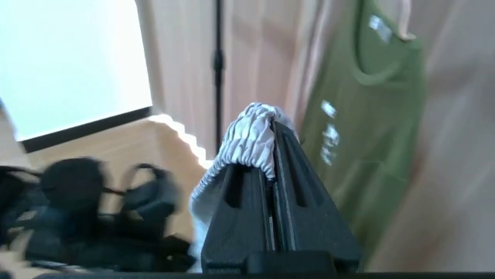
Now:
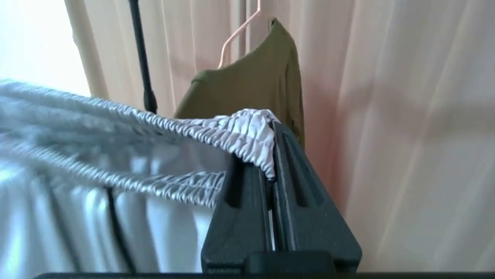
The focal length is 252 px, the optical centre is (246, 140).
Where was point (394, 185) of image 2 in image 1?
[476, 182]
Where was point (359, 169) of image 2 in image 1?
[436, 159]
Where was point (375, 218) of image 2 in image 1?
[441, 212]
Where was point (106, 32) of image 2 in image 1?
out of view
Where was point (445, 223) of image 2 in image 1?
out of view
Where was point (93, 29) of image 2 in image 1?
out of view
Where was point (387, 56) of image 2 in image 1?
out of view
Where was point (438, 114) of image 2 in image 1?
out of view
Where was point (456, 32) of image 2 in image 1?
out of view
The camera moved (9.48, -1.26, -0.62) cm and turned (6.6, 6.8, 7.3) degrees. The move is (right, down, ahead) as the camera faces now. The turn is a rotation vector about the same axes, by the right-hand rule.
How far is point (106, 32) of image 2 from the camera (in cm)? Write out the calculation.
Match in image 1: out of view, so can't triangulate
Depth ≈ 97.2 cm
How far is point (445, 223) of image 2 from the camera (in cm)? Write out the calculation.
Match in image 1: out of view, so can't triangulate
Depth ≈ 56.5 cm
